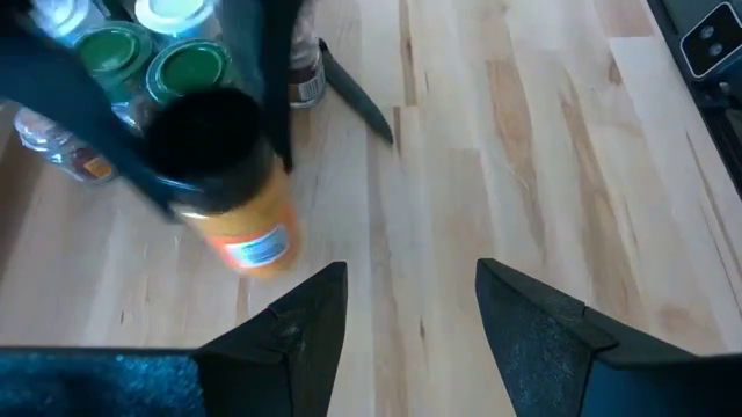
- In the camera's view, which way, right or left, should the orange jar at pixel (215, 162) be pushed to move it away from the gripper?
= left
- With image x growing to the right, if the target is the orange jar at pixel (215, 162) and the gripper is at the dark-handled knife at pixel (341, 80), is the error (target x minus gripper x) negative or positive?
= negative
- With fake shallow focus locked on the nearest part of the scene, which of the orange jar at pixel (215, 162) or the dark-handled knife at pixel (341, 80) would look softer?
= the dark-handled knife
